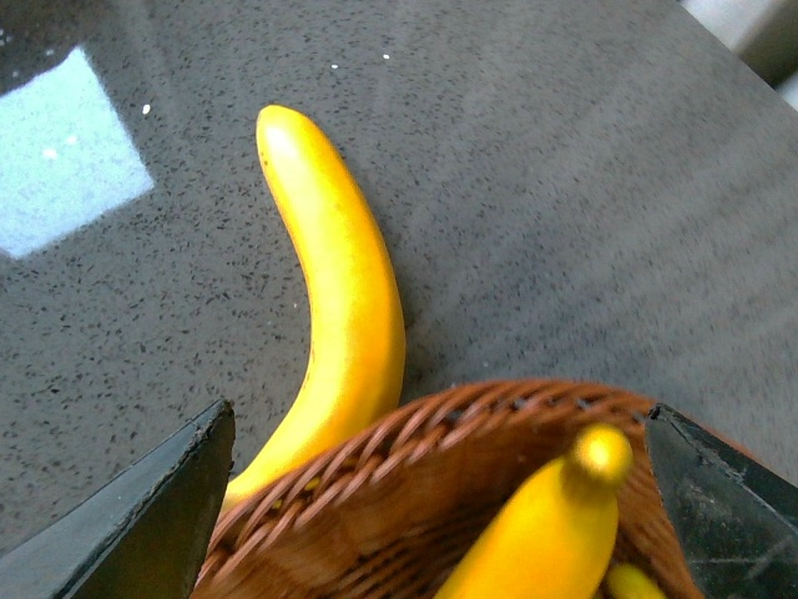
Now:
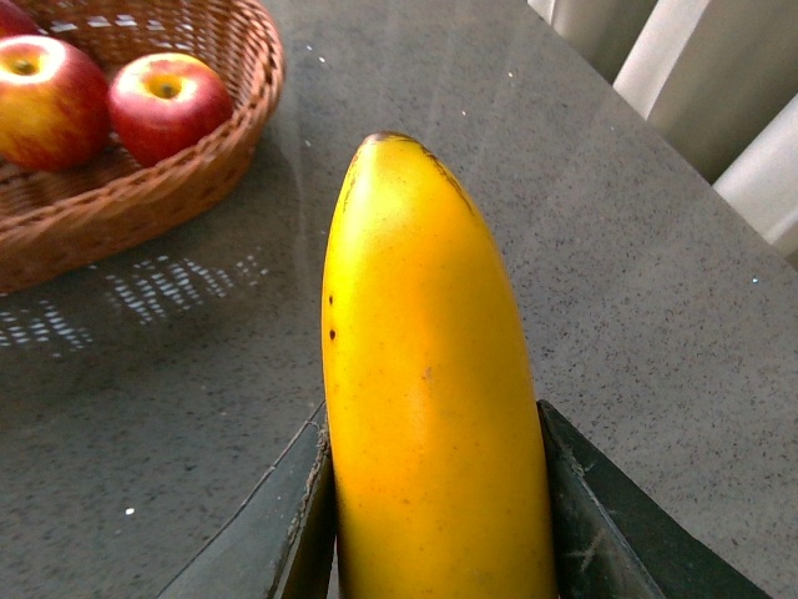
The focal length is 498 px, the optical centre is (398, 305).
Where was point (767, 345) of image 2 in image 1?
[602, 24]
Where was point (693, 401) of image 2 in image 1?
[534, 73]
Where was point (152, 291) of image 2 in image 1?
out of view
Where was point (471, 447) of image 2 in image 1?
moved
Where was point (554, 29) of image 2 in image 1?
out of view
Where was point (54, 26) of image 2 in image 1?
out of view
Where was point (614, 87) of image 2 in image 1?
out of view
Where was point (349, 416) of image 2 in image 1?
moved
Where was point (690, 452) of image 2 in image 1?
[532, 115]
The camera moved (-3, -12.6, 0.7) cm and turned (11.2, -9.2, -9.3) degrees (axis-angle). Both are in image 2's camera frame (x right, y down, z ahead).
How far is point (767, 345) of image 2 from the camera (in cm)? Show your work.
In image 1: (602, 24)
Lens distortion: small
Corrected for the turn = (602, 24) rotated by (-11.2, 9.2, 9.3) degrees = (717, 165)
Disparity in y = 165 - 345 = -180 px
Pixels from centre = 165 - 305 = -140 px
Depth = (focal length × move down - pixels from centre × move ahead) / disparity = (498 × (-12.6) - (-140) × 0.7) / (-180) = (-6274.8 - (-98)) / (-180) = -6176.8 / (-180) = 34.3 cm
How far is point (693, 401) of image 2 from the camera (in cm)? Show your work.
In image 1: (534, 73)
Lens distortion: small
Corrected for the turn = (534, 73) rotated by (-11.2, 9.2, 9.3) degrees = (641, 203)
Disparity in y = 203 - 401 = -198 px
Pixels from centre = 203 - 305 = -102 px
Depth = (focal length × move down - pixels from centre × move ahead) / disparity = (498 × (-12.6) - (-102) × 0.7) / (-198) = (-6274.8 - (-71.4)) / (-198) = -6203.4 / (-198) = 31.3 cm
